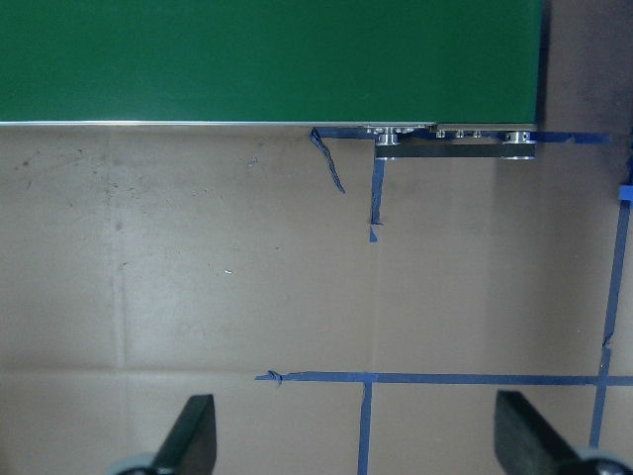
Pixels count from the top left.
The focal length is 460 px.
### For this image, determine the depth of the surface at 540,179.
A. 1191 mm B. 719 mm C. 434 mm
C.

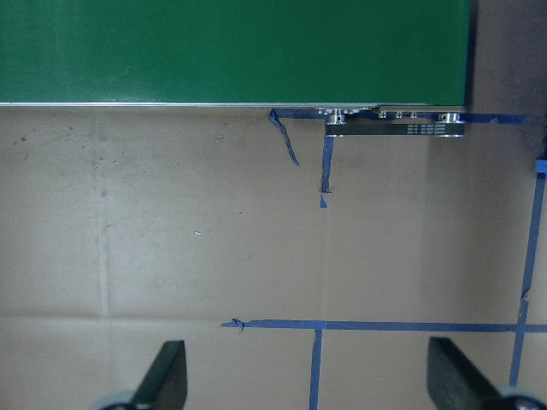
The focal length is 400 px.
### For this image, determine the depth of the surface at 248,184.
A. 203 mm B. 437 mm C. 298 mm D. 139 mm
B.

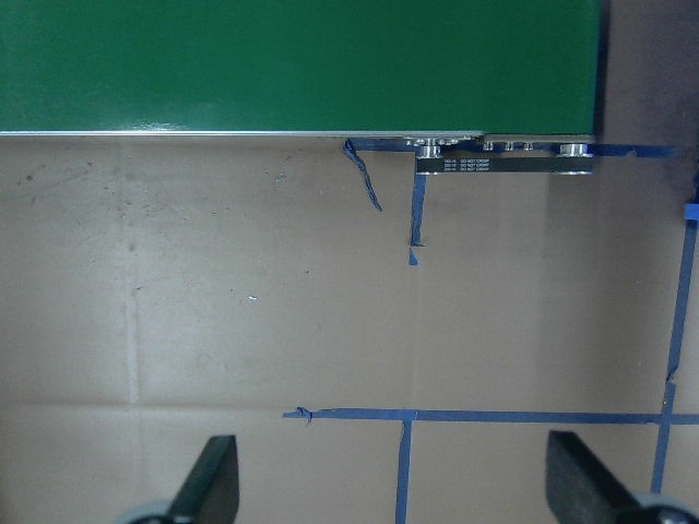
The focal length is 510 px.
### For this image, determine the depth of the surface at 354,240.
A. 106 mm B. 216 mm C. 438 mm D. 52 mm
C.

